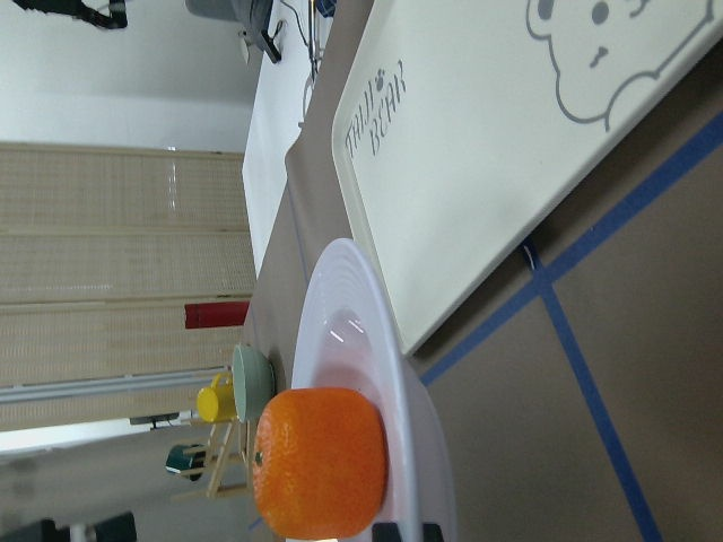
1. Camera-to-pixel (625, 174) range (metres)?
roughly 0.228 m
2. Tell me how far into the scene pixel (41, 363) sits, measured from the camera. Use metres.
roughly 1.817 m
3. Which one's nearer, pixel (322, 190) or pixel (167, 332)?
pixel (322, 190)
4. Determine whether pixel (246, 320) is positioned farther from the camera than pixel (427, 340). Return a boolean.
true
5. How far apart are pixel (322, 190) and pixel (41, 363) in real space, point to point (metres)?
roughly 1.658 m
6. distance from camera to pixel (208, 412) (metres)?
roughly 1.008 m
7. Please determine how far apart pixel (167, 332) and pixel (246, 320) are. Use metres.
roughly 0.983 m
